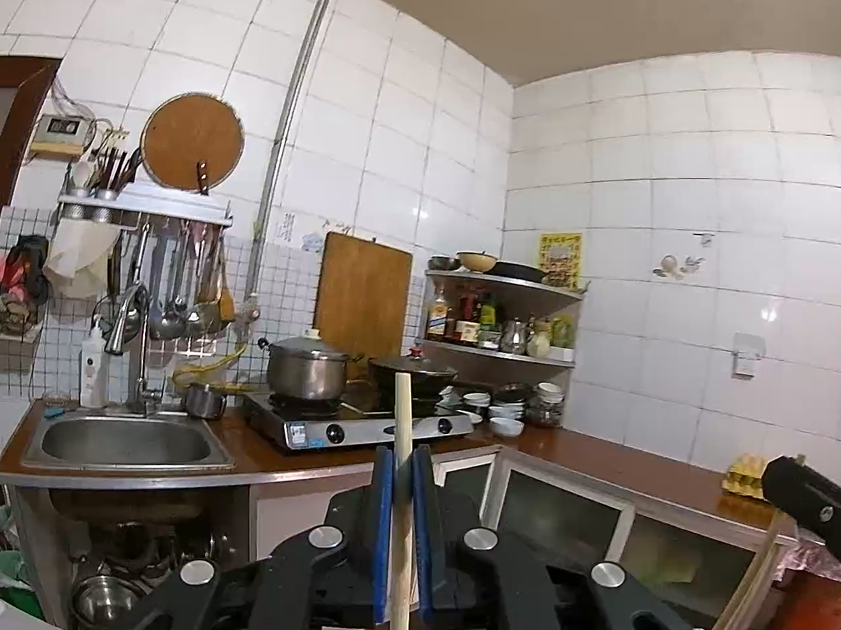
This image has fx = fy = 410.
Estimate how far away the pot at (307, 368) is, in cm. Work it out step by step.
Physical size ≈ 27.2 cm
Edges: (267, 374), (357, 358)
Size in pixels = √((357 − 267)² + (374 − 358)²) = 91 px
Depth = focal length × physical size / size in pixels = 410 × 27.2 / 91 = 122.5 cm
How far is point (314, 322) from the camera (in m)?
1.556
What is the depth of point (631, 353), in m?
1.624
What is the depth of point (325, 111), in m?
1.429
